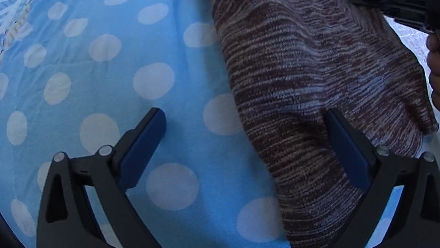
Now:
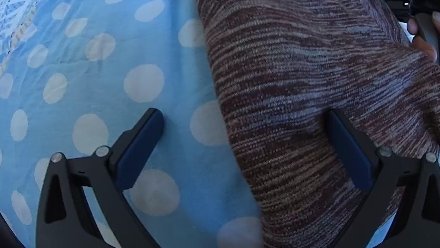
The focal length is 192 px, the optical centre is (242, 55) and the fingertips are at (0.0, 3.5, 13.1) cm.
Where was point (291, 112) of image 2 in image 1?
[299, 103]
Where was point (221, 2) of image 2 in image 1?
[238, 2]
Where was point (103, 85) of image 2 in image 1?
[111, 85]
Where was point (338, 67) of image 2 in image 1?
[327, 67]
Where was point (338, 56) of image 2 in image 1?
[327, 56]
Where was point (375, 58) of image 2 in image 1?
[359, 57]
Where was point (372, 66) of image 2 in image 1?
[356, 65]
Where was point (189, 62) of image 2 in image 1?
[196, 61]
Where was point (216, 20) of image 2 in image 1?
[235, 18]
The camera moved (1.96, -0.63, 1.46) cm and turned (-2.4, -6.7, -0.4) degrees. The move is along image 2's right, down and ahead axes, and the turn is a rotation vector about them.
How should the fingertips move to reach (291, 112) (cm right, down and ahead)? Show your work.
In image 1: (299, 103)
Lens distortion: small
With the camera's turn undone = (299, 103) rotated by (2.4, 6.7, 0.4) degrees = (323, 97)
Disparity in x = 323 − 291 = 32 px
Pixels from centre = 323 − 242 = 81 px
Depth = (focal length × move right − pixels from centre × move ahead) ÷ disparity = (192 × 1.96 − 81 × 1.46) ÷ 32 = (376.32 − 118.26) ÷ 32 = 258.06 ÷ 32 = 8.1 cm
Right of the camera ≈ 2.2 cm
Down from the camera ≈ 2.5 cm
Offset = (right, down, depth) − fingertips = (2.2, 2.5, 8.1) − (0.0, 3.5, 13.1) = (2.2, -1.0, -5.0) cm
Between the fingers? no
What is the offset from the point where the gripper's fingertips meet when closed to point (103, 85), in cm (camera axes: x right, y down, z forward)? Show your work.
In image 1: (111, 85)
Lens distortion: too large to triangulate
Depth by eye ≈ 11.1 cm
Right of the camera ≈ -10.0 cm
Down from the camera ≈ 2.2 cm
Offset = (right, down, depth) − fingertips = (-10.0, 2.2, 11.1) − (0.0, 3.5, 13.1) = (-10.0, -1.3, -2.0) cm
Between the fingers? no
